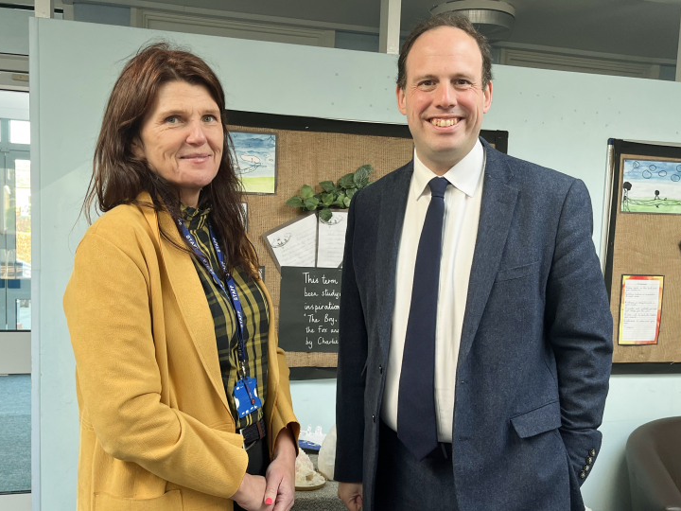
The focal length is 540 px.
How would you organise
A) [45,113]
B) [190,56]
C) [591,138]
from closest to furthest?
1. [190,56]
2. [45,113]
3. [591,138]

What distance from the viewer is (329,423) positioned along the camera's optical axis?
8.05ft

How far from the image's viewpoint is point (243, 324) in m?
1.22

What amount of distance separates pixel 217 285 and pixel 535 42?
338cm

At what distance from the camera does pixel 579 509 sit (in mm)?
1227

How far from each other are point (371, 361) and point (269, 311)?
11.1 inches

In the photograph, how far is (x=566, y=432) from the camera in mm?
1224

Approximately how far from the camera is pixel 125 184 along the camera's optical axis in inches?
44.9

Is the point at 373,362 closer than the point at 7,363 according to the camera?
Yes

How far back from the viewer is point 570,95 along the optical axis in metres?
2.58

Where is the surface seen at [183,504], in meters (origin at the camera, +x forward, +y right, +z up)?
(1.10, -0.32, -0.50)

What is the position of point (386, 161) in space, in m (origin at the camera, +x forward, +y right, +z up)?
(2.41, 0.20, 0.42)

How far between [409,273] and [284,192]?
3.74ft

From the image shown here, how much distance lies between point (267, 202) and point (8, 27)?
179 centimetres

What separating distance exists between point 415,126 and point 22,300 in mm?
2536

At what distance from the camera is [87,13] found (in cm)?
302

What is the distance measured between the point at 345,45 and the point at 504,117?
1408mm

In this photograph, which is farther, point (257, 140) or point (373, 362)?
point (257, 140)

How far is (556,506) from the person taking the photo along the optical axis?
3.87 feet

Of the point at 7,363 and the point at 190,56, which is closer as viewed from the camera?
the point at 190,56

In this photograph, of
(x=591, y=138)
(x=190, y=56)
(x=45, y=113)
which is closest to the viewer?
(x=190, y=56)

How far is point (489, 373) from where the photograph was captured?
3.81 feet

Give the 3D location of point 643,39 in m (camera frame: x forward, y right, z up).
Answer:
(3.59, 2.00, 1.42)
